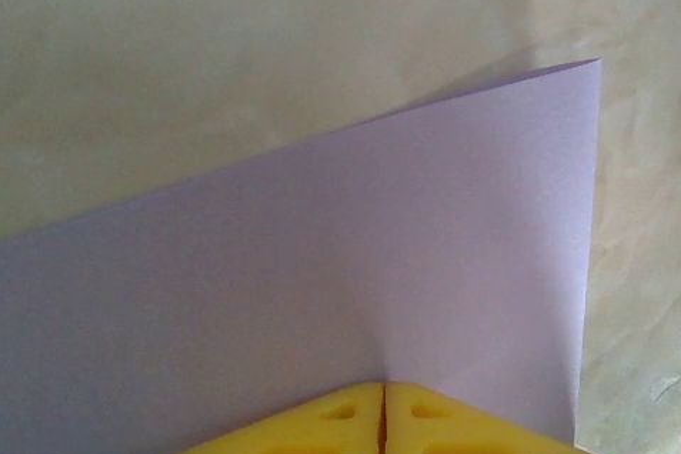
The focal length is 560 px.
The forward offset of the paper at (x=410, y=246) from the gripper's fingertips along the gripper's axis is 0.7 centimetres.
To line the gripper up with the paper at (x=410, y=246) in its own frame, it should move 0.4 centimetres to the right and 2.8 centimetres up.
